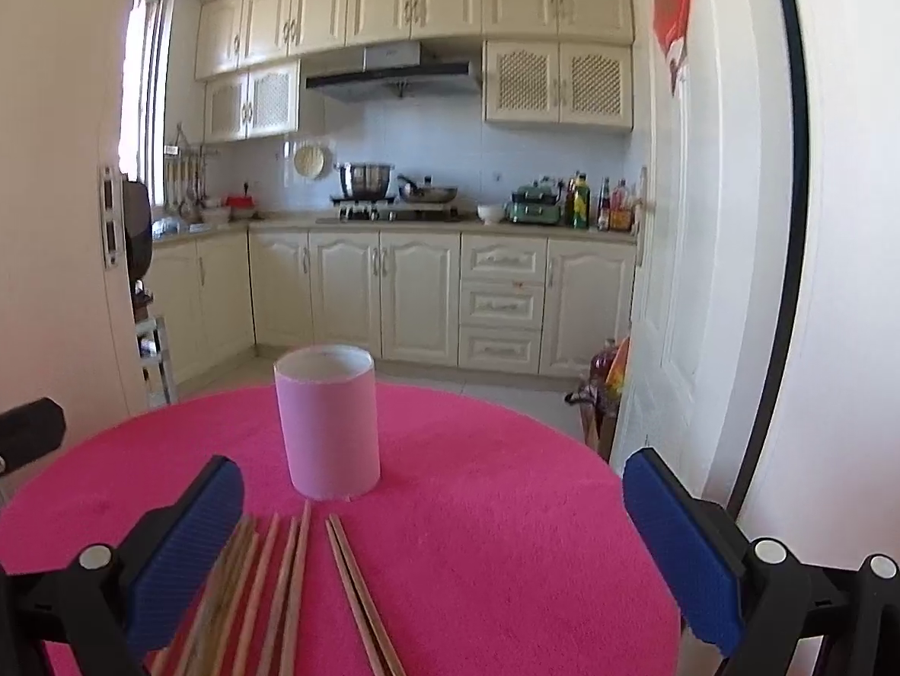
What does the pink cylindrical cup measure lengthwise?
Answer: 13.2 centimeters.
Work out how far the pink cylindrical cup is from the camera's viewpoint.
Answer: 34.4 centimeters.
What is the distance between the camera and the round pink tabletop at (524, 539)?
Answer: 31.5 centimeters.
